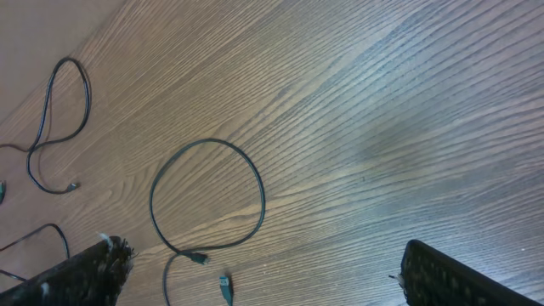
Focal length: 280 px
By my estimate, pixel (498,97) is 10.5 inches from the camera.
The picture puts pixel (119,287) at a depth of 3.6 inches.
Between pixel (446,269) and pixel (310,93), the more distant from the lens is pixel (310,93).
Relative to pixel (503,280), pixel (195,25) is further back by 4.3 inches.
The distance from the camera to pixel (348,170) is 12.9 inches.
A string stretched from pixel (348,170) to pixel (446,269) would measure 10.3 inches.
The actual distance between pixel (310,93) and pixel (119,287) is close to 11.4 inches.
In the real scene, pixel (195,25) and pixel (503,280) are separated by 18.8 inches, point to point.
